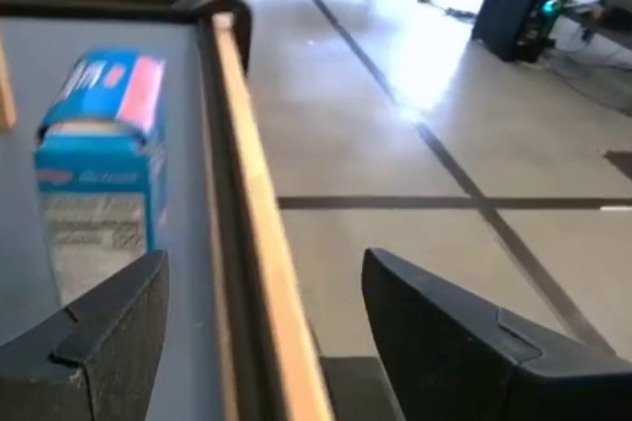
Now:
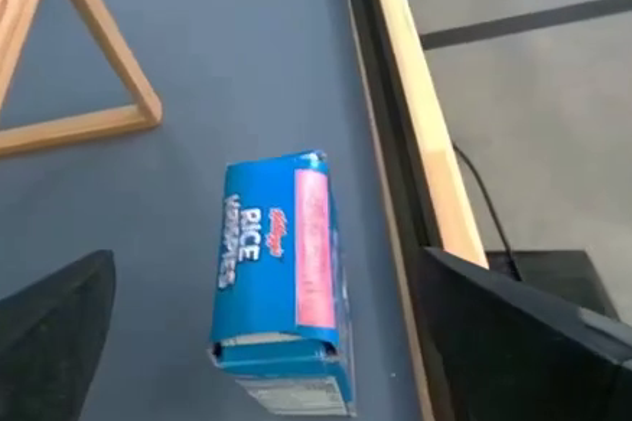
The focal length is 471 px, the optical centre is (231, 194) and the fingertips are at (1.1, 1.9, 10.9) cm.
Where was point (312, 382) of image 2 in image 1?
[121, 203]
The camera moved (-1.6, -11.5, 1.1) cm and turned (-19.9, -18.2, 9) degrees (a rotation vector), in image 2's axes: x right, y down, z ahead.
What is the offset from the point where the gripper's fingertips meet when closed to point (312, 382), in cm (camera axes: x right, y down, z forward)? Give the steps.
Same point in image 1: (121, 203)
Lens distortion: small
Without the rotation = (121, 203) rotated by (19.9, 18.2, -9) degrees = (261, 41)
Disparity in y = 41 - 382 = -341 px
Pixels from centre = 41 - 194 = -153 px
Depth = (focal length × move down - pixels from centre × move ahead) / disparity = (471 × (-11.5) - (-153) × 1.1) / (-341) = (-5416.5 - (-168.3)) / (-341) = -5248.2 / (-341) = 15.4 cm
Right of the camera = (x - centre x) × depth / focal length = (312 - 231) × 15.4 / 471 = 2.6 cm
Down from the camera = (y - centre y) × depth / focal length = (382 - 194) × 15.4 / 471 = 6.1 cm
From the fingertips = (right, down, depth) - fingertips = (2.6, 6.1, 15.4) - (1.1, 1.9, 10.9) = (1.5, 4.2, 4.5) cm
Is that point where the fingertips would close? no
